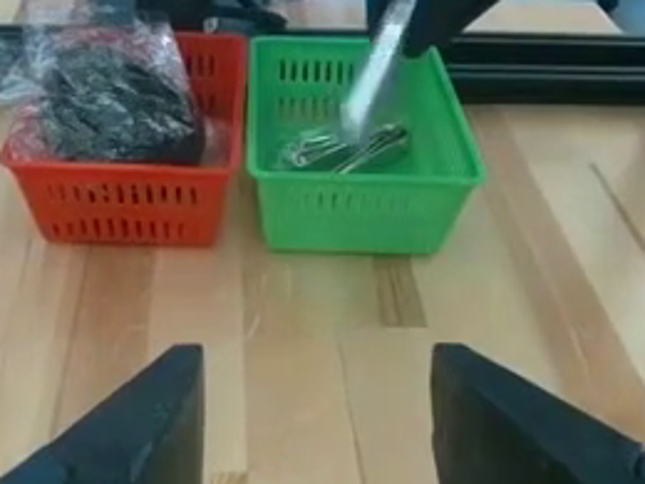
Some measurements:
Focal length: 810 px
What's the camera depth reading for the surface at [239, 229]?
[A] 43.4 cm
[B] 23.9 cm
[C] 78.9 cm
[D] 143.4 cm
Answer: A
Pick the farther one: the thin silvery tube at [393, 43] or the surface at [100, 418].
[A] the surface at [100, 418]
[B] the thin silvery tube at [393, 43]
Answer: B
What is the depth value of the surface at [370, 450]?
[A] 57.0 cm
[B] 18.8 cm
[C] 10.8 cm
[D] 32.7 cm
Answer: D
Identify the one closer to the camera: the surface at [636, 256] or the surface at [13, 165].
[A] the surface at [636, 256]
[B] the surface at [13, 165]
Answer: B
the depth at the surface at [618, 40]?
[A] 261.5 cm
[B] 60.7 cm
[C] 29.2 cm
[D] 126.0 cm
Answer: B
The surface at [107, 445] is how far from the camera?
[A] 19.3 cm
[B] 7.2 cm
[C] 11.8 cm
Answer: B
